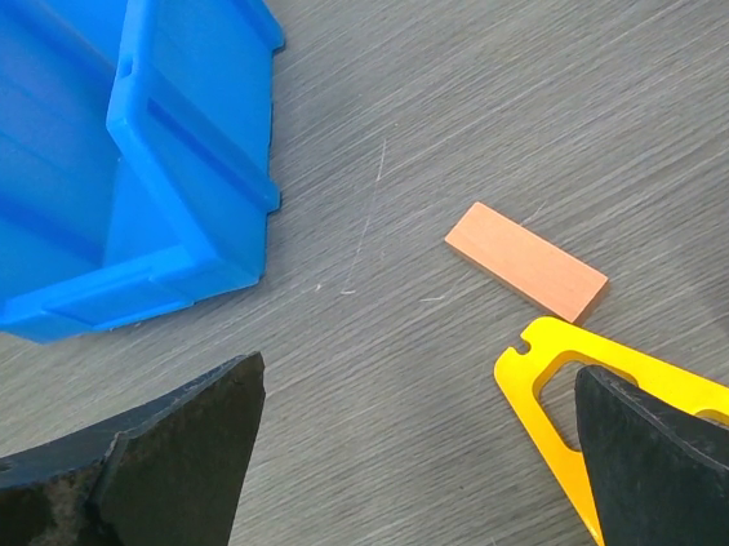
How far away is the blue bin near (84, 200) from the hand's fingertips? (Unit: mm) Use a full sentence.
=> Distance from the claw tips to the blue bin is estimated at 321 mm.
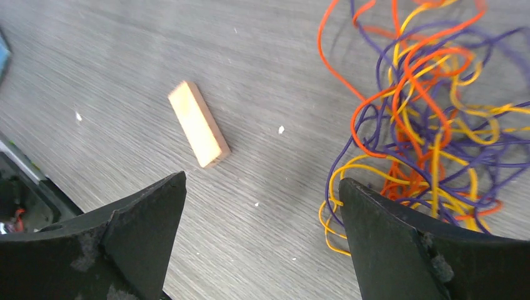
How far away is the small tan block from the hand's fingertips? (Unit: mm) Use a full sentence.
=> Distance from the claw tips to the small tan block is estimated at 88 mm.
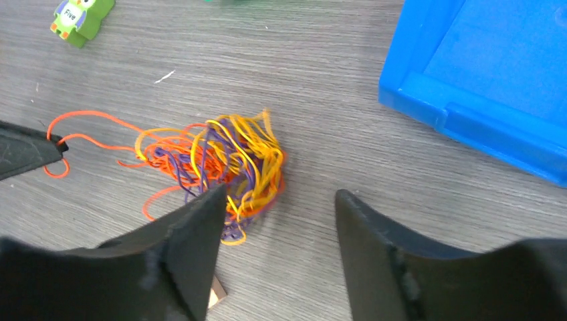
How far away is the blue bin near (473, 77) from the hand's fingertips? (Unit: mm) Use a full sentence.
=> Distance from the claw tips to the blue bin is estimated at 163 mm.
